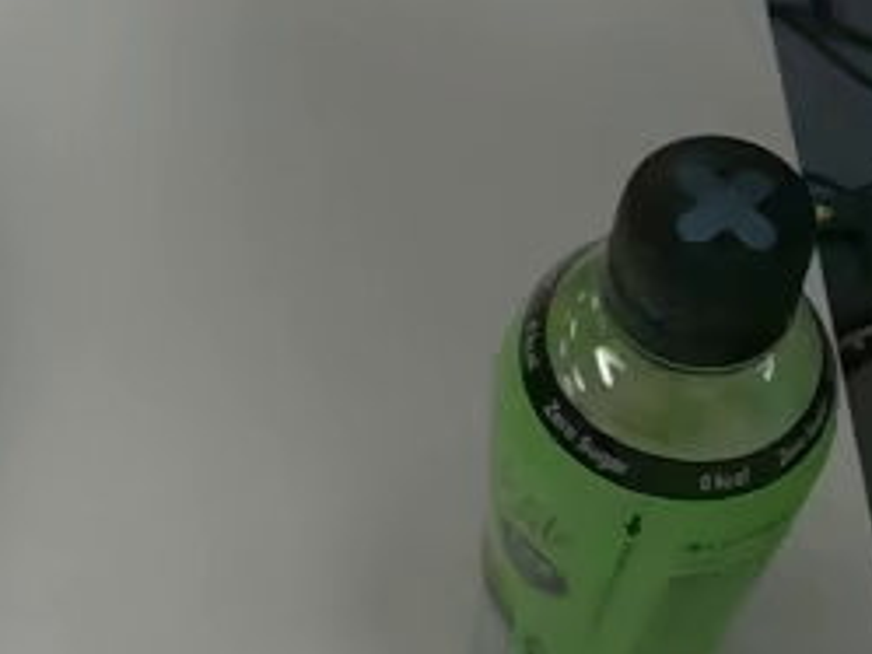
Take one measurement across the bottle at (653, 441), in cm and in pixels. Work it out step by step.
Physical size ≈ 6.0 cm
Opposite edges: (490, 433), (826, 451)
Size in pixels = √((826 - 490)² + (451 - 433)²) = 336 px
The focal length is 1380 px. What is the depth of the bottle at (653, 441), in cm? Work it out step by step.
Distance = focal length · physical size / size in pixels = 1380 · 6.0 / 336 = 24.6 cm
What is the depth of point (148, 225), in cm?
45.9
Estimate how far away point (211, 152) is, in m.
0.47
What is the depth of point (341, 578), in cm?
39.7
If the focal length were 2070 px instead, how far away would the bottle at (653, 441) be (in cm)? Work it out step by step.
Distance = focal length · physical size / size in pixels = 2070 · 6.0 / 336 = 37.0 cm
